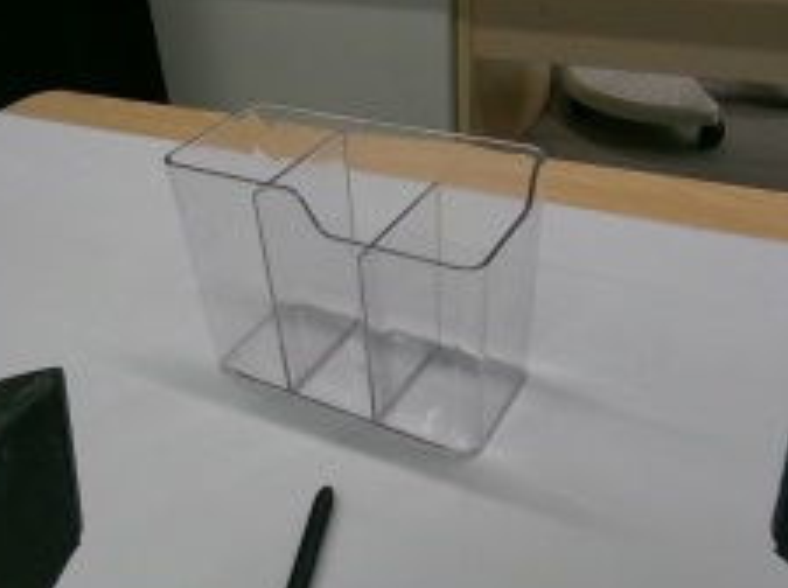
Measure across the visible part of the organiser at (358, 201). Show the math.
Real size ≈ 11.2 cm
Opposite edges: (324, 402), (368, 122)
Apparent size = √((368 - 324)² + (402 - 122)²) = 283 px
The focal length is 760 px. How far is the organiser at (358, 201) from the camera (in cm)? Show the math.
Distance = focal length × real size / apparent size = 760 × 11.2 / 283 = 30.1 cm
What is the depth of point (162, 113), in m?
0.643
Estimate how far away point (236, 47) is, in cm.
167.7
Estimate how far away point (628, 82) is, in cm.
181.6
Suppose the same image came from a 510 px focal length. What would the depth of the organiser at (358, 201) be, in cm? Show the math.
Distance = focal length × real size / apparent size = 510 × 11.2 / 283 = 20.2 cm
